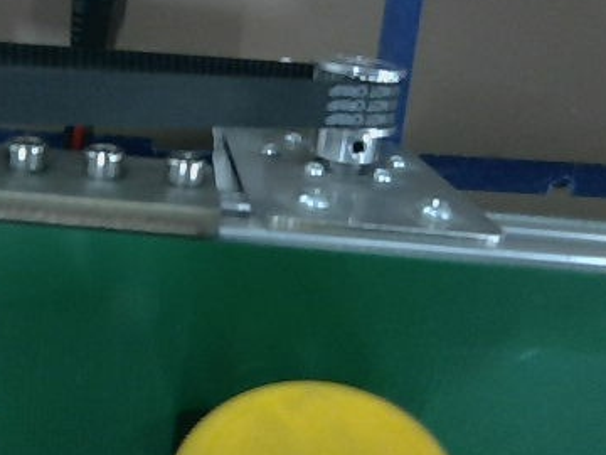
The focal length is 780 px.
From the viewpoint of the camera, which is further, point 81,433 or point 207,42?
point 207,42

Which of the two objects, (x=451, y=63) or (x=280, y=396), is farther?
(x=451, y=63)

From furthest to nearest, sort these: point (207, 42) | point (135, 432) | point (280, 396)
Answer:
point (207, 42), point (135, 432), point (280, 396)

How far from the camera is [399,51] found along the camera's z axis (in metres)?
0.203

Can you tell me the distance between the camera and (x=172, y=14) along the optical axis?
7.41 inches

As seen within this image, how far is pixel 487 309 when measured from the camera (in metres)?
0.153

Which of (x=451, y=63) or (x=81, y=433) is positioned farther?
(x=451, y=63)

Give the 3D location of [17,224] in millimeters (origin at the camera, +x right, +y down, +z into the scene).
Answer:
(-48, 0, 128)

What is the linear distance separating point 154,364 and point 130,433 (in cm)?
1.5

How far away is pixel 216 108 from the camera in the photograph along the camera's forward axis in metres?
0.147

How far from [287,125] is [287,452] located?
0.065 metres

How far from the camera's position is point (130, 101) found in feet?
0.453

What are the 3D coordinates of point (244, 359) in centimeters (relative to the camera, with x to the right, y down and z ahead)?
(-1.1, 2.4, 14.6)

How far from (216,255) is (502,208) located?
4.46 inches

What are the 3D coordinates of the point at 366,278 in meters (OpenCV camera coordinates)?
(0.011, 0.009, 0.145)

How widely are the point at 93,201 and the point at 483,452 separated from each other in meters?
0.094

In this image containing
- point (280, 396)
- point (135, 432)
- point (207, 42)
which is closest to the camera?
point (280, 396)

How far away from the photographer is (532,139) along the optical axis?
22.1cm

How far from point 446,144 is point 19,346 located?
0.128 metres

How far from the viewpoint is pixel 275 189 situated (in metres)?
0.153

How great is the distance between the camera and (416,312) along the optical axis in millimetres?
151

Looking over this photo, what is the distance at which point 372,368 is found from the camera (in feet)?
0.501
